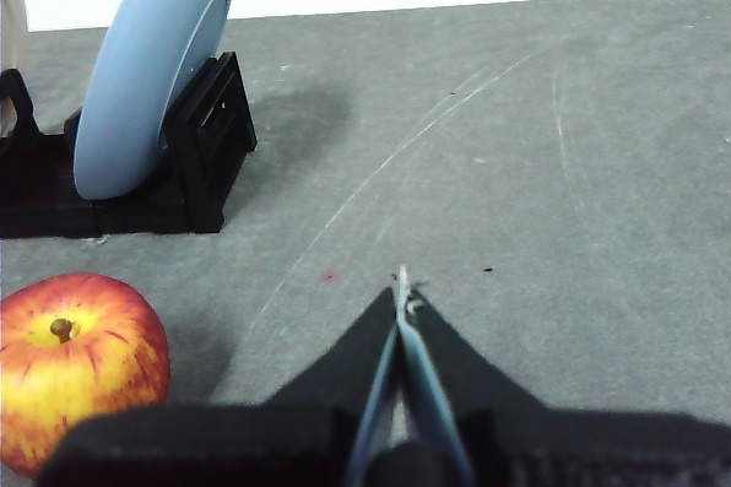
Prompt: Is the apple seen at (82, 348) left or right of the robot hand?
Response: Left

Prompt: wrist cam: the apple seen at (82, 348) above or below the jaws' center line, how far
Don't use digits.
Response: Down by two inches

Prompt: What is the projected distance from the fingertips to the apple seen at (82, 348) along the approach direction? Don't use digits.
Response: Two inches

